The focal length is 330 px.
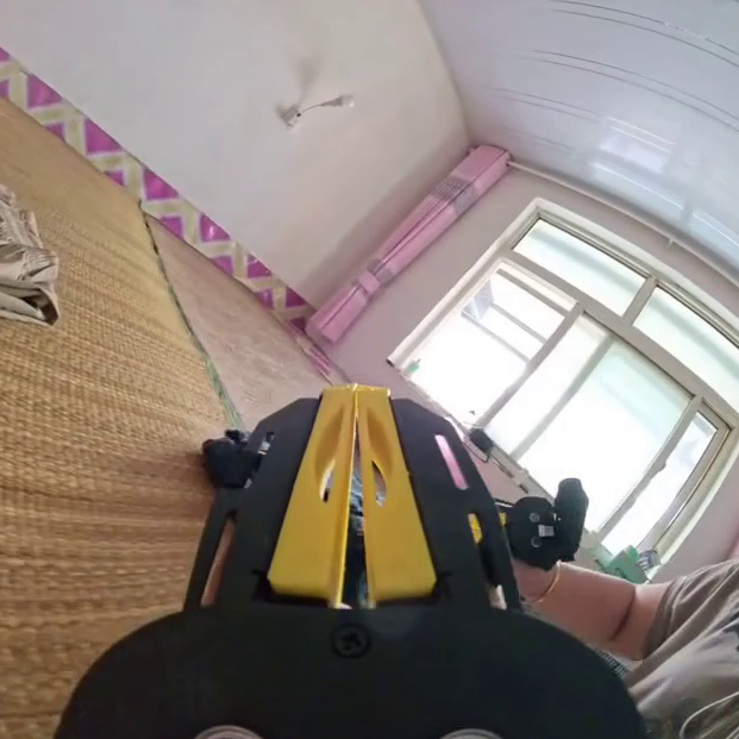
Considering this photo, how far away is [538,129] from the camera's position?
189.0cm

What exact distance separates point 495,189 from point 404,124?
0.898m

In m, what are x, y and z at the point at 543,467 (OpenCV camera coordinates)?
(1.053, 0.579, 1.819)

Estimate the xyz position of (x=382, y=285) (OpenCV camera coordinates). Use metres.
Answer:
(0.098, -0.628, 2.452)

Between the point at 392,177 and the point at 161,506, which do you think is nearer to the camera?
the point at 161,506

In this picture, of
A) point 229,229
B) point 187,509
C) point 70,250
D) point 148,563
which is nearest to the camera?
point 148,563

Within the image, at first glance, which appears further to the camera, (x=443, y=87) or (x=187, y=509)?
(x=443, y=87)

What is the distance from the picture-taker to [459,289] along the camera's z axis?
7.644 ft

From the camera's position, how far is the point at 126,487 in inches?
8.91

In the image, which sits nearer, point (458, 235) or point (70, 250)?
point (70, 250)

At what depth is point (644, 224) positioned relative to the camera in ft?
5.790

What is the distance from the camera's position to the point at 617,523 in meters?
1.493

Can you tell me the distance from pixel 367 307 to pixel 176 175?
1562mm

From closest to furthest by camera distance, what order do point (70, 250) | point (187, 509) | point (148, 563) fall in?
point (148, 563)
point (187, 509)
point (70, 250)

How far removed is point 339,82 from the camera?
5.304 ft

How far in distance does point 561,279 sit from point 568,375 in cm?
67.4

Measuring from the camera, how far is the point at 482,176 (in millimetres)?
2323

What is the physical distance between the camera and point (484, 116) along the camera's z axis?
213.4 cm

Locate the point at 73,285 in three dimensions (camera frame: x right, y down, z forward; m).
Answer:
(-0.442, -0.132, 0.375)

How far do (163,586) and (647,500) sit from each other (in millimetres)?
2285

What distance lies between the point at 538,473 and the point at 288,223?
2.232m

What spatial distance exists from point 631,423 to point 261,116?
9.153 ft

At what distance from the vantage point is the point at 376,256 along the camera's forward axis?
94.72 inches
